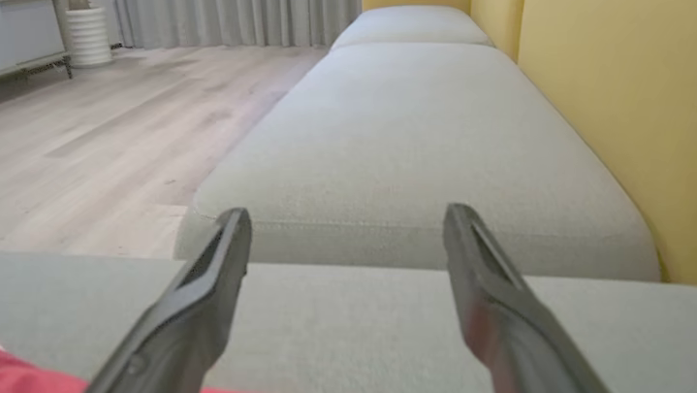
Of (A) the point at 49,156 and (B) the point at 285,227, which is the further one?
(A) the point at 49,156

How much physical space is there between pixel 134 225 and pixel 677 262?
1126mm

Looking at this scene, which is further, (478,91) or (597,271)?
(478,91)

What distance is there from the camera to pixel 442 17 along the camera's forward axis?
6.557 ft

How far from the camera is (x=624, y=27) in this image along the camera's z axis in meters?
0.679

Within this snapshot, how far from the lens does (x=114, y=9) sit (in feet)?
11.705

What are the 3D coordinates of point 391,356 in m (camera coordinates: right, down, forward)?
(0.026, 0.096, 0.292)

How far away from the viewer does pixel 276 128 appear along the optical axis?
29.50 inches

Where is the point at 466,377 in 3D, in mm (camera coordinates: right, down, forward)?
(67, 103, 276)

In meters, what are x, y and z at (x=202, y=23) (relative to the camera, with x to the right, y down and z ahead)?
(-1.110, -1.312, 3.568)

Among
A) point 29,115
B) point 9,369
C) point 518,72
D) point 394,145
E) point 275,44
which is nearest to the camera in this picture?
point 9,369

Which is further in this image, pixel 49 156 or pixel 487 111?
pixel 49 156

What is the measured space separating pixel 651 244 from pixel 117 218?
117.6cm

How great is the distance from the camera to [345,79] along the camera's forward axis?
101.1 cm

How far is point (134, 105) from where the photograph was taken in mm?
2216

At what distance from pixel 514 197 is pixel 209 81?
7.773ft

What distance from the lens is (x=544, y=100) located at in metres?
0.888

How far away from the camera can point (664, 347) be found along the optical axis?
303mm

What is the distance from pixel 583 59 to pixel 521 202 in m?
0.450

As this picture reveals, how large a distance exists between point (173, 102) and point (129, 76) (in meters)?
0.761

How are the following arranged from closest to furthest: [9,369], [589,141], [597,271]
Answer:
[9,369]
[597,271]
[589,141]

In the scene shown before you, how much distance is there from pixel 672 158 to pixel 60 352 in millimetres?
606

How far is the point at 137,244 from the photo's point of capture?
3.676ft
